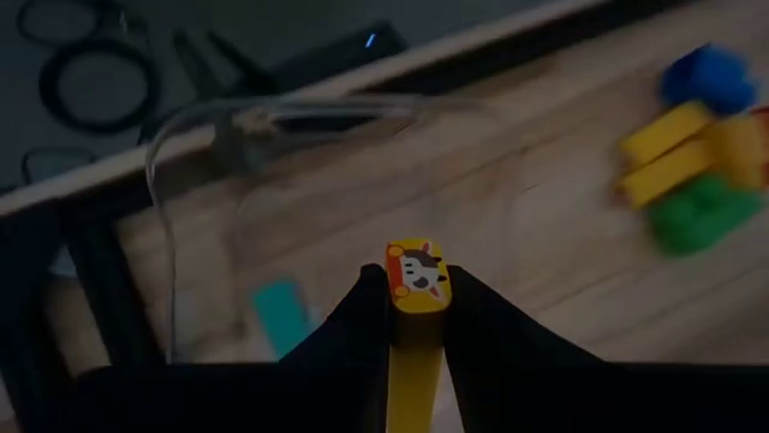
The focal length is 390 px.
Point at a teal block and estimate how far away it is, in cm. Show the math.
Pixel: (279, 315)
Endpoints: (261, 327), (305, 305)
Span in pixels = √((305 − 261)² + (327 − 305)²) = 49 px
Actual span ≈ 3.1 cm
Depth = focal length × actual span / span in pixels = 390 × 3.1 / 49 = 24.7 cm
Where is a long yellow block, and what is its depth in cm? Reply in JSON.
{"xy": [413, 315], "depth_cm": 8.1}
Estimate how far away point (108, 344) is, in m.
0.234
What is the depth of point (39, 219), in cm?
23.8
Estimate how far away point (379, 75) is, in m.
0.284
